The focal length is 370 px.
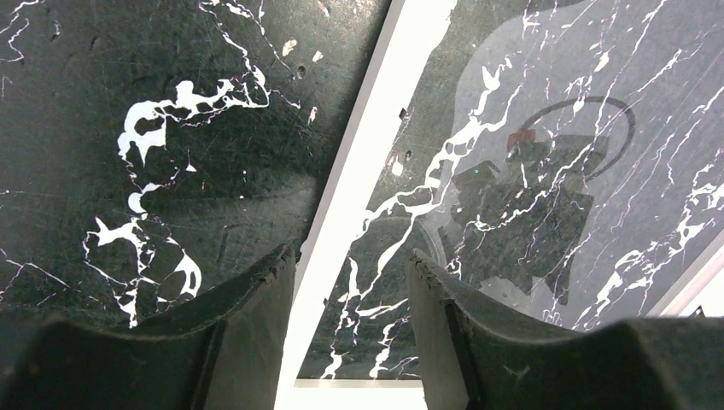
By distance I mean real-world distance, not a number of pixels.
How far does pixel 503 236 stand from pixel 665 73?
0.396 feet

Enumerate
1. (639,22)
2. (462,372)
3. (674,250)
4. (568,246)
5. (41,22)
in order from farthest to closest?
(674,250) → (568,246) → (639,22) → (41,22) → (462,372)

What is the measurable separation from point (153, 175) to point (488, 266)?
0.640 ft

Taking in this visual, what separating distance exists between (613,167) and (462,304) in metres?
0.19

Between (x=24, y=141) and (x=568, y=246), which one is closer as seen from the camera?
(x=24, y=141)

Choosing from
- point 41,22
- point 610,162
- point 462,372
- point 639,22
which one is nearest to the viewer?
point 462,372

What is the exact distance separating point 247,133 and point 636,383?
0.490 ft

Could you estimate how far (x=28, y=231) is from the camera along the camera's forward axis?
0.501 ft

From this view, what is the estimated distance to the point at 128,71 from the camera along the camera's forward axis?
0.13m

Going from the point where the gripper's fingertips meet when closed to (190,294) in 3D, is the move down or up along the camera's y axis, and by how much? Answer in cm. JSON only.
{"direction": "down", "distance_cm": 2.6}

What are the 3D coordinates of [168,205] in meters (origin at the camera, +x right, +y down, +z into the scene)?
(-0.083, -0.001, 0.163)

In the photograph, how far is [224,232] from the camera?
17.6cm

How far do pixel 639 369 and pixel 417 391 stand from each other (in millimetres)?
271

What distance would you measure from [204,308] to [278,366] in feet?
0.16

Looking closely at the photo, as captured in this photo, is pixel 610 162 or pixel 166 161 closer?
pixel 166 161

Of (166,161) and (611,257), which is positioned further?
(611,257)

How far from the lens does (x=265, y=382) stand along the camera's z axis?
10.4 cm

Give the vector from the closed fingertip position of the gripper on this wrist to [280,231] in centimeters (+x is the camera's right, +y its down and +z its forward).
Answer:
(-3.5, -0.7, 3.4)

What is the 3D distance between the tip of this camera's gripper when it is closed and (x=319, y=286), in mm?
55

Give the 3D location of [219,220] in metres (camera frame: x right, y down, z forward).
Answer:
(-0.064, 0.006, 0.173)

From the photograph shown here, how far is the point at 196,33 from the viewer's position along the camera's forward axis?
0.13m

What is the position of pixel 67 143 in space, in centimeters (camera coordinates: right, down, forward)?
(-11.1, -2.5, 14.0)

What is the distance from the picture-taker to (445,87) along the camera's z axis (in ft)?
0.55

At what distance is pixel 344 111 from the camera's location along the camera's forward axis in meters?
0.16

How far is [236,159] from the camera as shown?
0.16 metres

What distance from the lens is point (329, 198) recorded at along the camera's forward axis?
173 millimetres

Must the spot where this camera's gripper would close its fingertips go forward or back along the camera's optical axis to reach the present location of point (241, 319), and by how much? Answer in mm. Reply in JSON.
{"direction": "back", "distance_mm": 69}
